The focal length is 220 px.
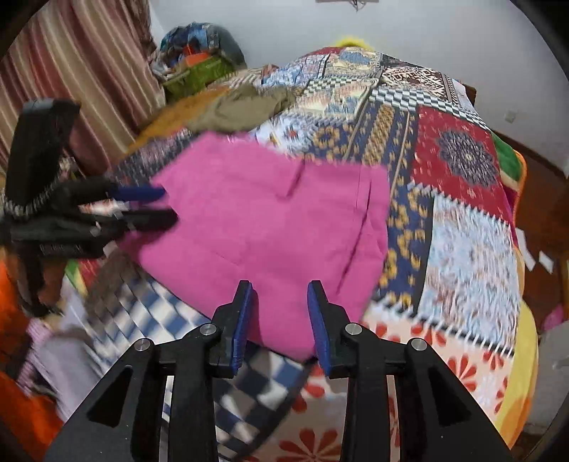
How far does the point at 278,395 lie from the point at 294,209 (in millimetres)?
119

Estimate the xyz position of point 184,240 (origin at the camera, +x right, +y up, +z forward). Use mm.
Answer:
(-69, -3, 152)

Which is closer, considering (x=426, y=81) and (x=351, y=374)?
(x=351, y=374)

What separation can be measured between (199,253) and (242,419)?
0.359 ft

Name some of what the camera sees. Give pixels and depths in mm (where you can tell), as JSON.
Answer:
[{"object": "pants", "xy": [267, 213], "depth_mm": 152}, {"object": "striped curtain", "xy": [71, 71]}]

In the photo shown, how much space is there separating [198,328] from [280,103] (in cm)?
46.0

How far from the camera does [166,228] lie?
15.9 cm

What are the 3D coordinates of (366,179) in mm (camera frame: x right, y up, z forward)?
(70, 45, 162)

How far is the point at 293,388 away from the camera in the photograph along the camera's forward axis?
9.9 cm

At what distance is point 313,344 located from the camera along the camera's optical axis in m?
0.103

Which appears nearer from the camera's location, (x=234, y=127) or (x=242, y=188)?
(x=242, y=188)

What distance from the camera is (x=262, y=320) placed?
11.3 cm

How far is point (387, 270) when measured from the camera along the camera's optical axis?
0.156 metres

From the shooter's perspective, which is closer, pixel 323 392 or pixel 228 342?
pixel 228 342

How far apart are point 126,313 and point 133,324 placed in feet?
0.047

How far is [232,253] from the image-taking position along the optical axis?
13.9 cm

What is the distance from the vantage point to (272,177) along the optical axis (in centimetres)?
17.3

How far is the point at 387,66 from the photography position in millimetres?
440
